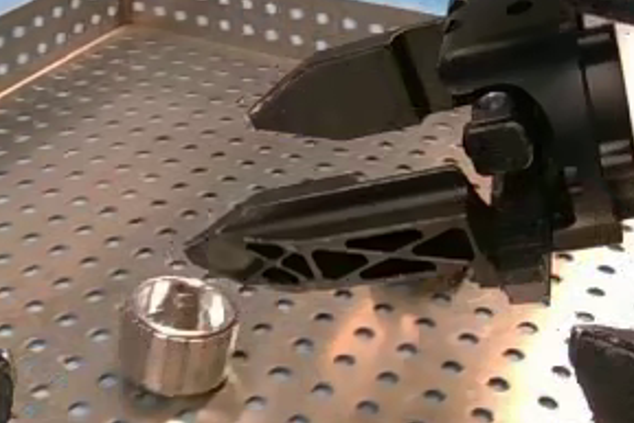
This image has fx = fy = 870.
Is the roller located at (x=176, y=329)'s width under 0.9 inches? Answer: No.
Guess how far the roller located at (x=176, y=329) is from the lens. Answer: 0.257 meters.
